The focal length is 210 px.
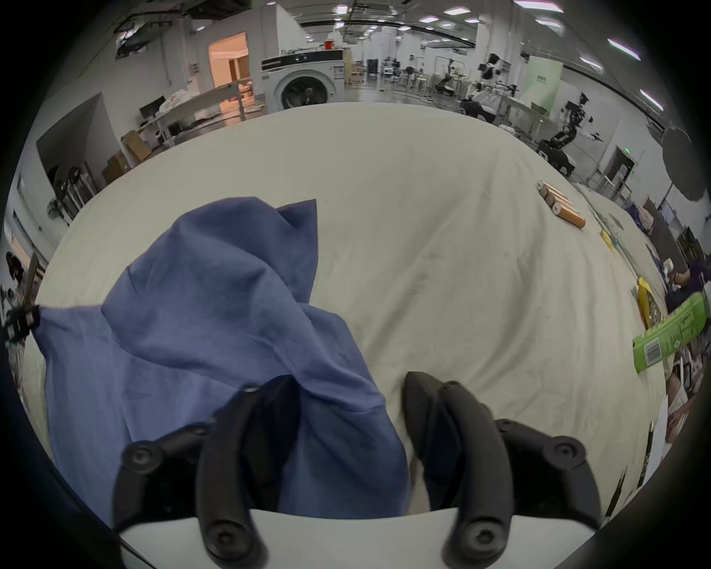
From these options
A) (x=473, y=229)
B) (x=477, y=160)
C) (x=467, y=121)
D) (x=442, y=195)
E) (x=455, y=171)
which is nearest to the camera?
(x=473, y=229)

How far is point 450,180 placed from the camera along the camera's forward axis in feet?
0.71

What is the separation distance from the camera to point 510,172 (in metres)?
0.26

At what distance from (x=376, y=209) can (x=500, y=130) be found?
668 millimetres

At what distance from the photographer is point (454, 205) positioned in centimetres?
19.1

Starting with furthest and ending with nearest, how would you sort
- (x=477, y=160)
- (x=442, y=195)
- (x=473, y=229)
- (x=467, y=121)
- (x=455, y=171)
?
(x=467, y=121), (x=477, y=160), (x=455, y=171), (x=442, y=195), (x=473, y=229)

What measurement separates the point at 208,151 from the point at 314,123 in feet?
0.75

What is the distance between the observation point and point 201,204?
0.20 meters

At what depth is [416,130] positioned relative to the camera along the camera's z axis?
319 millimetres

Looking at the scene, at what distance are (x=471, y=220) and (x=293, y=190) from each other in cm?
18.3

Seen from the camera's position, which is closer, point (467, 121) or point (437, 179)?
point (437, 179)

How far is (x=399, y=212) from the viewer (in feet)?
0.60

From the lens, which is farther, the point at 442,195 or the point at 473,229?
the point at 442,195

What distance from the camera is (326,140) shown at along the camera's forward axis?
0.911ft

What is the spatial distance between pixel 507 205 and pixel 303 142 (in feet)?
1.01

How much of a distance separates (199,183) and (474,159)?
425mm

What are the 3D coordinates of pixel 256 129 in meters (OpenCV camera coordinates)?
(-0.223, -0.348, 0.352)

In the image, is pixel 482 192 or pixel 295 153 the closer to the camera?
pixel 482 192

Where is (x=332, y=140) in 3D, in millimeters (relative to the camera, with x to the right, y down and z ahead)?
(-36, -222, 275)

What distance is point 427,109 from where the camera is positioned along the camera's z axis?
1.494 ft

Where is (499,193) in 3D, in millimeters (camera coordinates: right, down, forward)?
(183, -116, 212)

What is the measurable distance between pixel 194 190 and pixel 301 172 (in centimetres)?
16.3

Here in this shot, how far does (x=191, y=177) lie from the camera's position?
247 mm
